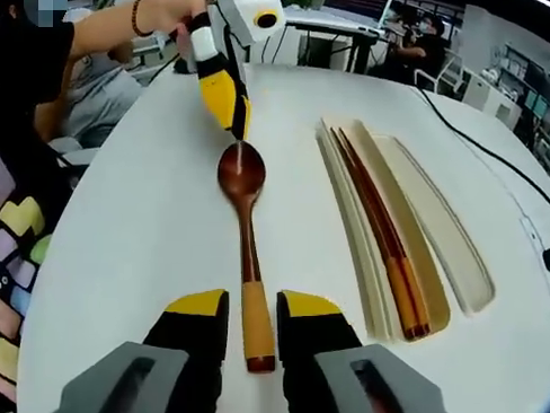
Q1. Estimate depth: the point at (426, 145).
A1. Around 11.4 inches

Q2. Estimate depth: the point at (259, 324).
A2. Around 4.7 inches

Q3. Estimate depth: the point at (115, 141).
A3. Around 8.6 inches

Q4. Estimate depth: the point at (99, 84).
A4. Around 17.6 inches

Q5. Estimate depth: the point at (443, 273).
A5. Around 6.2 inches

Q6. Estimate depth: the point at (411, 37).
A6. Around 60.5 inches

